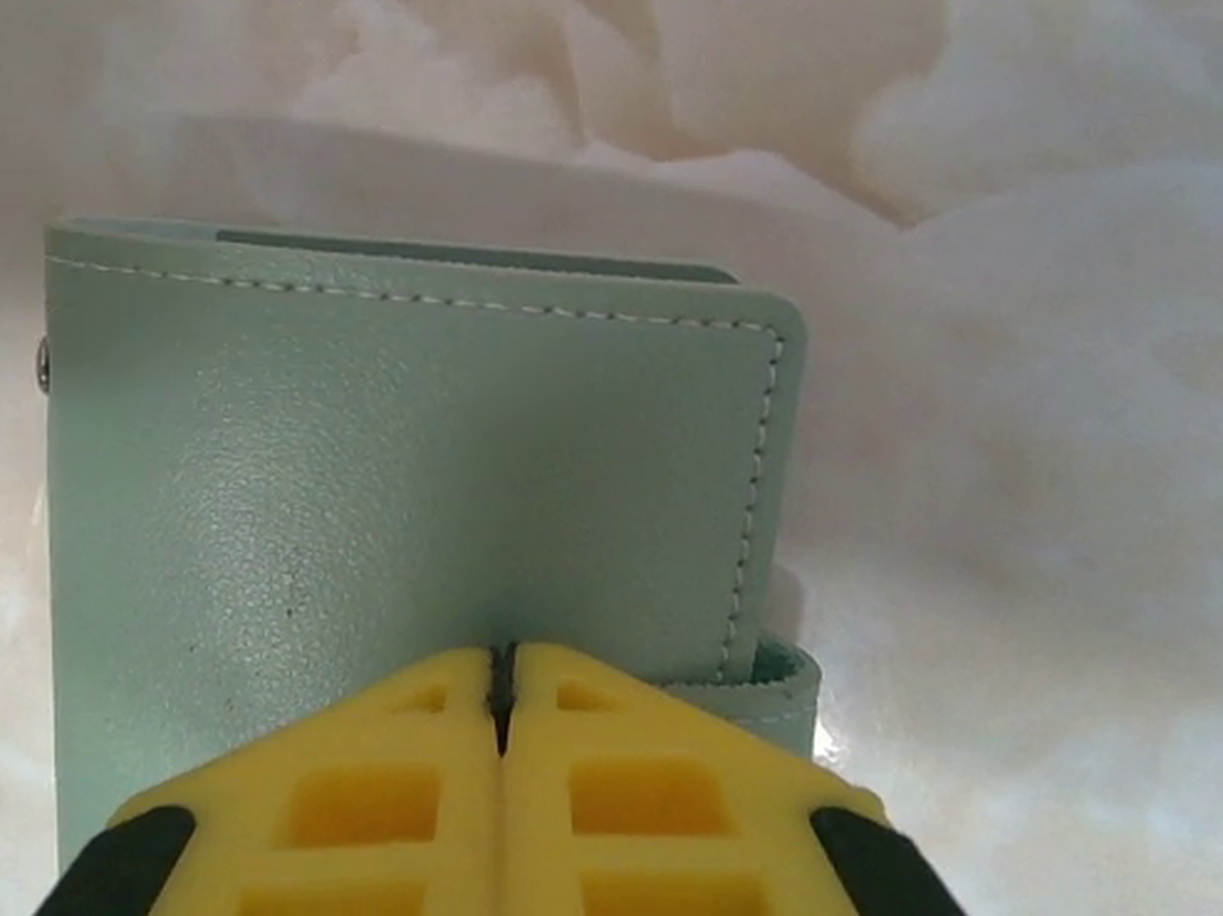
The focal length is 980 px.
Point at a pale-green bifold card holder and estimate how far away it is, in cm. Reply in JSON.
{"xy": [342, 459], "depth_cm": 9.3}
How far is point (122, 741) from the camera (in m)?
0.104
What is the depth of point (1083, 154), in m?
0.096
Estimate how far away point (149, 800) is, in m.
0.064
